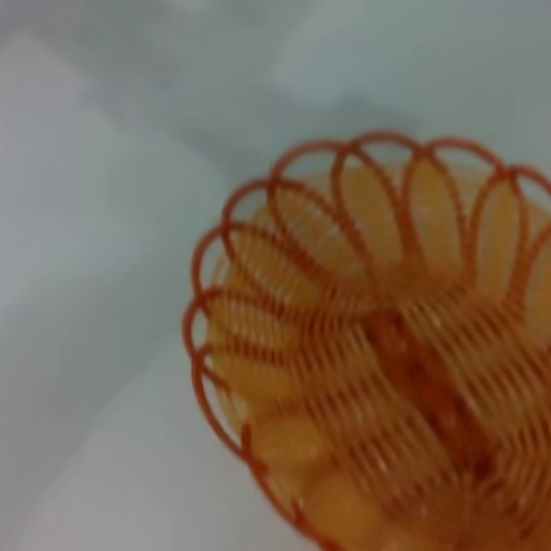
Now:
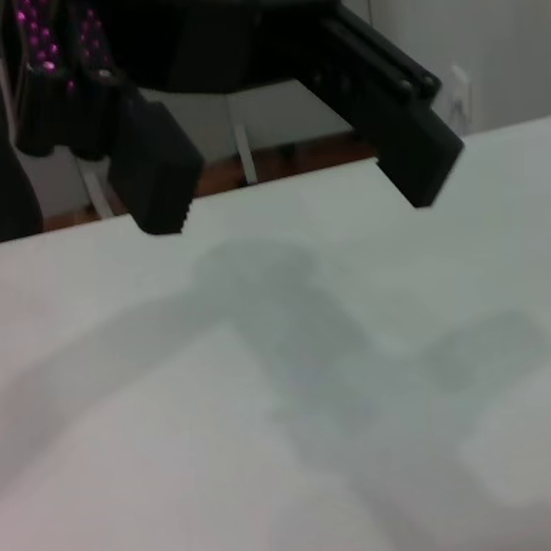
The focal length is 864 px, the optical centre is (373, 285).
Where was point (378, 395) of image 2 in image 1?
[196, 60]
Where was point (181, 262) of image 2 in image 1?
out of view
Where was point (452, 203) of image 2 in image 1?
out of view
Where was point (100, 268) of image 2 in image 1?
out of view
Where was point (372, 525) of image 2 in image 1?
[210, 164]
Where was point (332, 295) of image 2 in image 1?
out of view
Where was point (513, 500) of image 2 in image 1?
[335, 108]
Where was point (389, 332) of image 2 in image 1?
[197, 3]
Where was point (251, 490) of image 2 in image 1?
[90, 169]
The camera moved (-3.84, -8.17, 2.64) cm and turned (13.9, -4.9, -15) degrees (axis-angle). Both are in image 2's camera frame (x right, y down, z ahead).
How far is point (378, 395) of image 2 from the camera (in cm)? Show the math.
Same point in image 1: (196, 60)
Lens distortion: small
Without the rotation = (196, 60) rotated by (-13.9, 4.9, 15) degrees = (311, 247)
Parallax in y = 247 - 395 = -148 px
Pixels from centre = 247 - 285 = -38 px
Depth = (focal length × move down - pixels from centre × move ahead) / parallax = (864 × (-8.17) - (-38) × 2.64) / (-148) = (-7058.88 - (-100.32)) / (-148) = -6958.56 / (-148) = 47.0 cm
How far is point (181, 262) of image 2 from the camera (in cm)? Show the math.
Same point in image 1: out of view, so can't triangulate
Depth ≈ 59.1 cm
